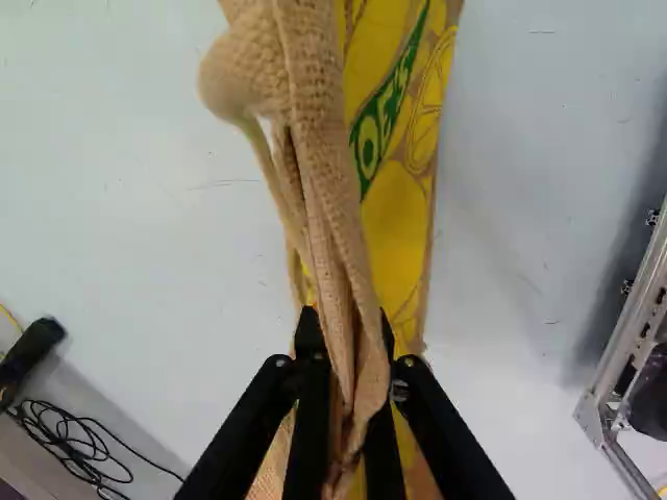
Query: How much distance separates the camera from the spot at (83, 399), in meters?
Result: 0.667 meters or so.
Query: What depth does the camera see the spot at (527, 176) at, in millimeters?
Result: It's roughly 344 millimeters from the lens.
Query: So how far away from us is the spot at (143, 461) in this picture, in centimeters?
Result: Around 73.1 centimeters.
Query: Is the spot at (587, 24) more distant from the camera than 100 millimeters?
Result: yes
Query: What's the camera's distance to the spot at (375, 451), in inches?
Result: About 3.4 inches.
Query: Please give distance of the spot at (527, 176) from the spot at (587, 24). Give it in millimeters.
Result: Somewhere around 182 millimeters.
